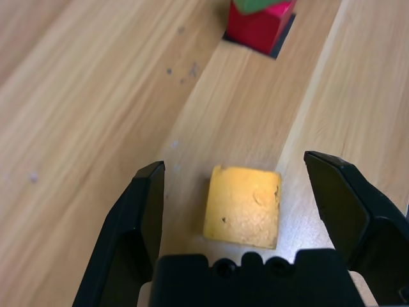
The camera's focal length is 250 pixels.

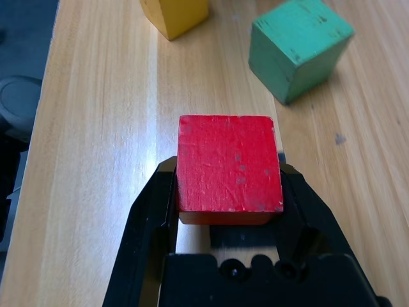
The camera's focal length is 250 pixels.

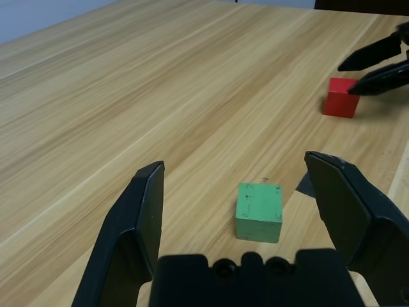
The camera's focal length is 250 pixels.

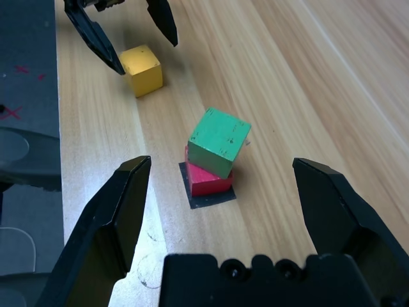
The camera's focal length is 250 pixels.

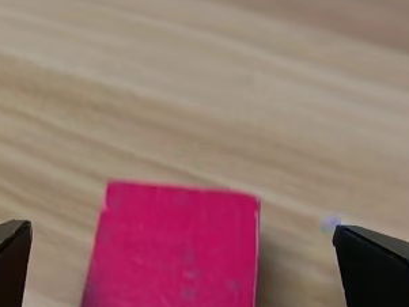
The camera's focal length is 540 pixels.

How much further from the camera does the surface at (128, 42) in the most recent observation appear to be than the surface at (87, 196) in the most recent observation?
About 4.2 cm

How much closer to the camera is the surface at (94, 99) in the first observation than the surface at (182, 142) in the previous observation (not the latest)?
9.8 cm

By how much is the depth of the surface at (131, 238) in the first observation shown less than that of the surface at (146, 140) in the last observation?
11.9 cm

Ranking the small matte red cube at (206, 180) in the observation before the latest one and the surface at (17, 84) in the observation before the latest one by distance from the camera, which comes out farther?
The surface at (17, 84) in the observation before the latest one

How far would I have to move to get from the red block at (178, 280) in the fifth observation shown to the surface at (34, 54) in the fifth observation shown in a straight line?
About 13.8 cm

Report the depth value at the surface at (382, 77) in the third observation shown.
About 29.8 cm

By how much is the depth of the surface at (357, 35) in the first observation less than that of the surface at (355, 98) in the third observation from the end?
11.2 cm

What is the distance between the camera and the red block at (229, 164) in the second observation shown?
About 11.0 cm

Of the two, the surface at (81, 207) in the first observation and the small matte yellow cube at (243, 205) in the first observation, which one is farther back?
The surface at (81, 207) in the first observation

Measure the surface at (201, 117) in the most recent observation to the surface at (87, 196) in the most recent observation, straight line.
About 5.1 cm

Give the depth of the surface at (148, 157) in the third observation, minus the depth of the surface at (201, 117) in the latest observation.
14.2 cm

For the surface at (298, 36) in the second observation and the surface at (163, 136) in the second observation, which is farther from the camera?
The surface at (163, 136) in the second observation

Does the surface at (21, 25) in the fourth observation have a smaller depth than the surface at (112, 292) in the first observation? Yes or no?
No

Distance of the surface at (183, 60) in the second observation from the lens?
About 19.6 cm

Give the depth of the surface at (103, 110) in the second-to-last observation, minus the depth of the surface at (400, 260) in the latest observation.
20.5 cm

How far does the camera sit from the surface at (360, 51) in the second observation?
About 18.1 cm

